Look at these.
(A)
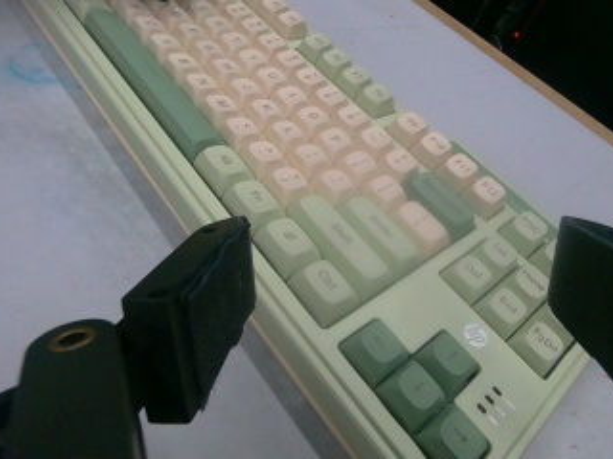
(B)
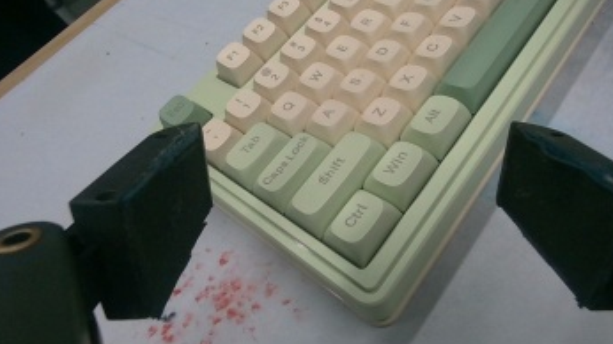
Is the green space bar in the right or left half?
Right.

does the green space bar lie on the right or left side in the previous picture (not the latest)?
Left.

